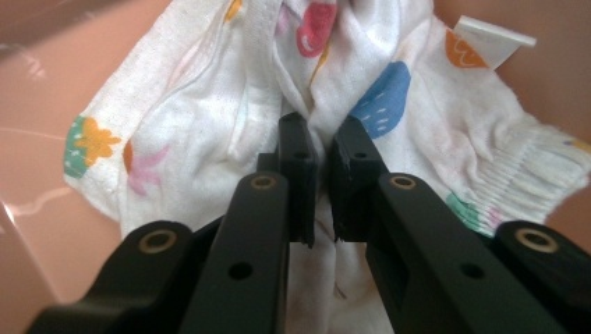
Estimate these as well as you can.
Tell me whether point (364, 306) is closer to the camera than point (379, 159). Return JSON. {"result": false}
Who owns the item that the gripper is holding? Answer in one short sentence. I can't tell who owns it from the photo.
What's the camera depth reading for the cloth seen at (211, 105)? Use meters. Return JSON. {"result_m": 0.106}
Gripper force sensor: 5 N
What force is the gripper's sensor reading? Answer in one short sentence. The gripper force sensor reads 5 N.
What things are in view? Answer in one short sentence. A white patterned garment, a black gripper and a shiny pinkish-orange surface are in view.
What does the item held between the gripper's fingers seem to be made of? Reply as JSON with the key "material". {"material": "fabric"}
